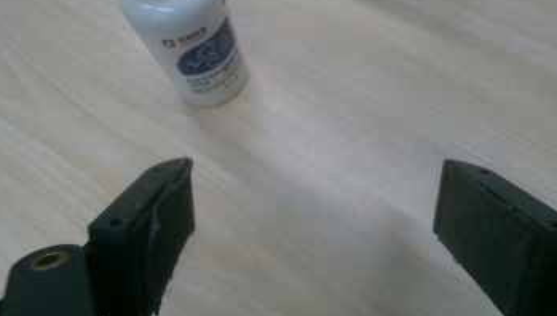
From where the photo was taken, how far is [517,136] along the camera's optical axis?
0.421ft

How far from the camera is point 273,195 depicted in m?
0.130

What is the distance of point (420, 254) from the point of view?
0.392 feet

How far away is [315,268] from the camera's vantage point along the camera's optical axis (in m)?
0.121

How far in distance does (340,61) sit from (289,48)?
2.3 centimetres

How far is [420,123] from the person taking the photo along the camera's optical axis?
13.3 cm

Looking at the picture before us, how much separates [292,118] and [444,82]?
0.062 meters

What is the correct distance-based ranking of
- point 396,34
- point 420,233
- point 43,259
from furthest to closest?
point 396,34 → point 420,233 → point 43,259

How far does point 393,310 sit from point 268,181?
0.062m

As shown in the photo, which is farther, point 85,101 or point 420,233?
point 85,101

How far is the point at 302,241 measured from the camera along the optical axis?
12.5 centimetres

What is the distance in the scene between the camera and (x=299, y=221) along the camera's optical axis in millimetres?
127

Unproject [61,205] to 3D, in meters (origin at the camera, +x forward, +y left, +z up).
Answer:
(0.138, 0.086, -0.019)

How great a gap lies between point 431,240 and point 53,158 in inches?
5.97

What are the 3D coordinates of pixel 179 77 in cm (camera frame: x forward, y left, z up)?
(12.2, 3.5, 2.8)

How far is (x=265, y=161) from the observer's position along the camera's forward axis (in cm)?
13.5

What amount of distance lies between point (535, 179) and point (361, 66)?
77mm

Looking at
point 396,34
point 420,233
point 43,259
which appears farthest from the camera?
point 396,34

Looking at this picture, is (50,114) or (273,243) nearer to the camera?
(273,243)

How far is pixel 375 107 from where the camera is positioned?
0.450 feet

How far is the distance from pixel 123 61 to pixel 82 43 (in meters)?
0.024

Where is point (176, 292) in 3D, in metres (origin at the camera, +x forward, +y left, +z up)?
(0.124, 0.036, -0.048)

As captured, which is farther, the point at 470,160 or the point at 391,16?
the point at 391,16
